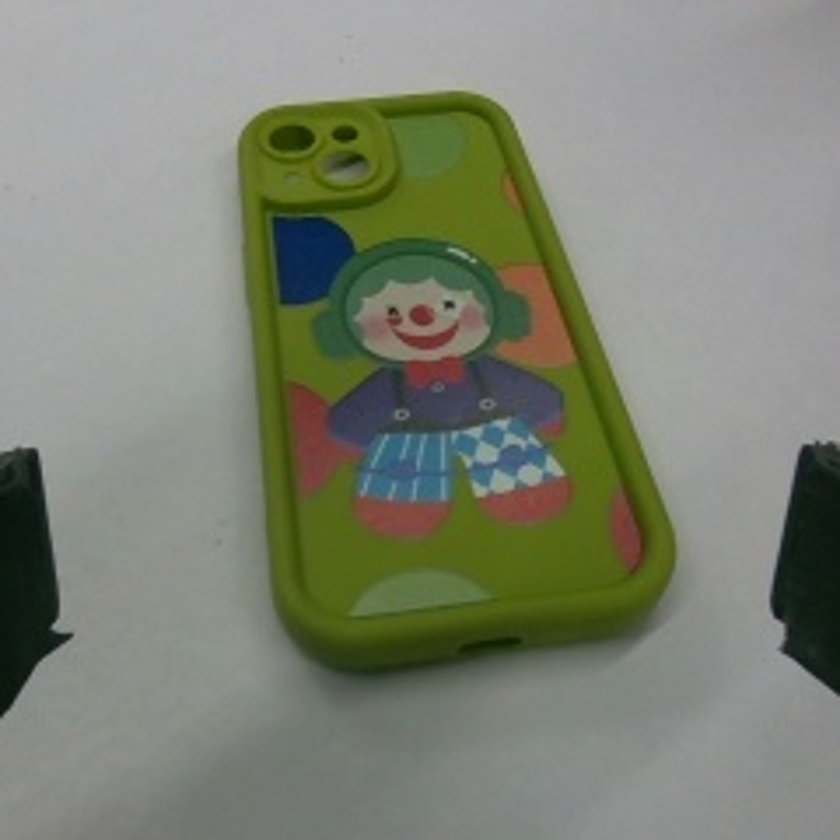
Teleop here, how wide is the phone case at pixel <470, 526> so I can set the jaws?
Somewhere near 0.075 m.

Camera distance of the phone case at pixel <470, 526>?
Maybe 0.145 m.

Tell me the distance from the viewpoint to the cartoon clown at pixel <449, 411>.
It's 0.159 m away.

